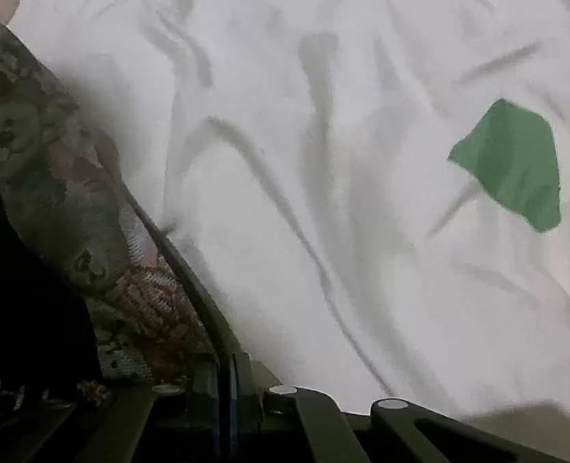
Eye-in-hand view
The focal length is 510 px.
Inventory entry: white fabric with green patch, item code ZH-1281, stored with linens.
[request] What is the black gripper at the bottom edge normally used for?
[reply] Grasping and holding things.
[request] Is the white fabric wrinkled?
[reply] Yes, the white fabric has wrinkles and folds in it.
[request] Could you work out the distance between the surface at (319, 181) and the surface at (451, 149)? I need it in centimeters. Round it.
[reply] approx. 5 cm
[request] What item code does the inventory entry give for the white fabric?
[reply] The item code given for the white fabric is ZH-1281.
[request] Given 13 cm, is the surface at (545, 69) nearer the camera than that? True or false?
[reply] false
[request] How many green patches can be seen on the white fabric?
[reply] One green patch.
